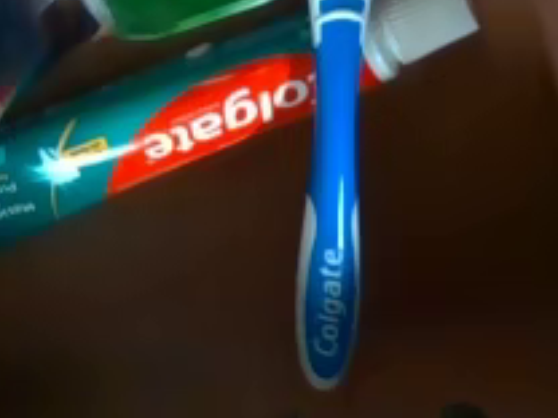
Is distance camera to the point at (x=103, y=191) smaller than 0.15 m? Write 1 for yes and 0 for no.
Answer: 0
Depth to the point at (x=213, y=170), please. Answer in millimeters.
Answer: 212 mm, roughly.
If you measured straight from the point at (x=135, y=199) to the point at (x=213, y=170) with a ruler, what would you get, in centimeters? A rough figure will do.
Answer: About 2 cm apart.
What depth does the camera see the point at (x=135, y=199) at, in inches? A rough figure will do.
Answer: It's 9 in away.
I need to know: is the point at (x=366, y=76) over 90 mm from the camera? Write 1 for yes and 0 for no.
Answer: 1
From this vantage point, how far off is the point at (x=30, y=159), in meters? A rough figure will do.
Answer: Its depth is about 0.20 m.
